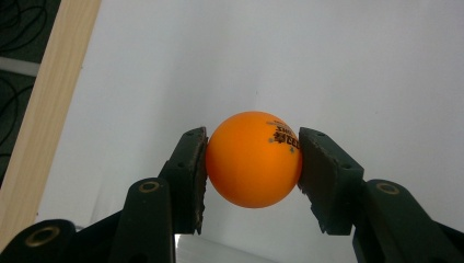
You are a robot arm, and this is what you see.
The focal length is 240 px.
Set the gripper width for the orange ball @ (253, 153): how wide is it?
Around 3.4 cm
